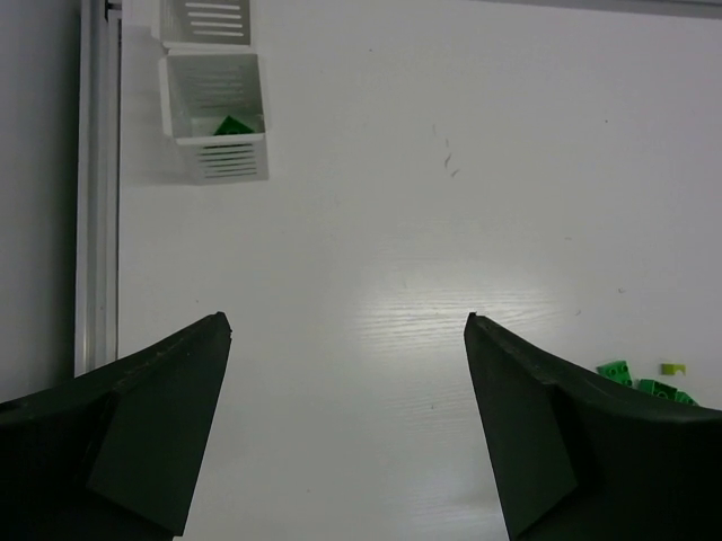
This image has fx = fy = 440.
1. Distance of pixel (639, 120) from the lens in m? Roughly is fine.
0.57 metres
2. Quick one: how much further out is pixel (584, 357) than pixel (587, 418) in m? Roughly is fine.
0.43 metres
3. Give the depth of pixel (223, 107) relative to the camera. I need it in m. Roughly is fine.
0.45 metres
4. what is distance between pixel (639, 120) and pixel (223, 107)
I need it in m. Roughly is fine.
0.51 metres
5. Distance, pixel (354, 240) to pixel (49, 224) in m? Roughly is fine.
0.31 metres
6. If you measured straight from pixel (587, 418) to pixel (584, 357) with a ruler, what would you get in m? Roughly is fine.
0.48 metres
